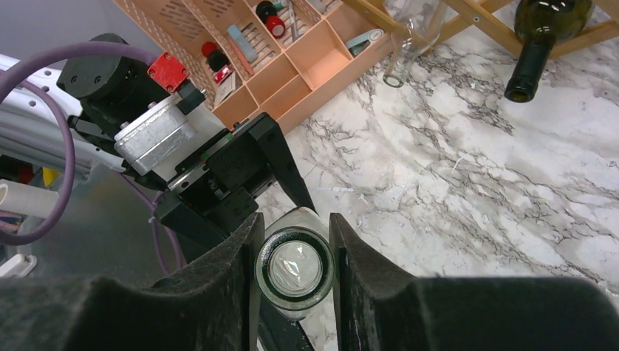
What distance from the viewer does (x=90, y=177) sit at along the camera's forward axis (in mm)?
759

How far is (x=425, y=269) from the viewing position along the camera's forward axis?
1.299 feet

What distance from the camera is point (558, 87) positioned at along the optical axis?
15.91 inches

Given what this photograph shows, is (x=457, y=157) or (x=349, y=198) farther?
(x=349, y=198)

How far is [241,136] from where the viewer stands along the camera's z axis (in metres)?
0.238

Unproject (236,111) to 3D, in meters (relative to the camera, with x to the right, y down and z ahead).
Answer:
(-0.125, -0.109, 0.546)

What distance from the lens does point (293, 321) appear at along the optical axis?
1.440 feet

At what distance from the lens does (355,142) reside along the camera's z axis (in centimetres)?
49.9

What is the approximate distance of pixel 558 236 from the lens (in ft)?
1.154

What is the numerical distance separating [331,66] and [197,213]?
38.8cm

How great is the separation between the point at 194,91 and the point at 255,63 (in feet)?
1.630

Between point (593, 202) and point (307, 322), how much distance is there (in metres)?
0.370

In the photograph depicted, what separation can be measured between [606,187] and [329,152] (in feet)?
1.125

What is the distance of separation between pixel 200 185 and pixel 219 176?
0.058 feet

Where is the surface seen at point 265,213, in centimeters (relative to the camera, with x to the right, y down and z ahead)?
(-7.2, 6.2, 52.4)

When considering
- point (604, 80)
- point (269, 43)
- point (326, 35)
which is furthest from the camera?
point (269, 43)

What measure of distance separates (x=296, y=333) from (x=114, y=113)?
13.80 inches

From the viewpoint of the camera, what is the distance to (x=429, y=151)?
0.445 meters

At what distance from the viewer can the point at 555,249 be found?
1.144 ft

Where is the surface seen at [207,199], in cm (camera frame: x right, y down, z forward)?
(-8.1, 1.9, 25.6)

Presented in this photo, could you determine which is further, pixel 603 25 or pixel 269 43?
pixel 269 43

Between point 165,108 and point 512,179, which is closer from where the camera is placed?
point 165,108

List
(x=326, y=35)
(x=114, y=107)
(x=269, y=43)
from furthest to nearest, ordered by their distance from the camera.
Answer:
1. (x=269, y=43)
2. (x=326, y=35)
3. (x=114, y=107)
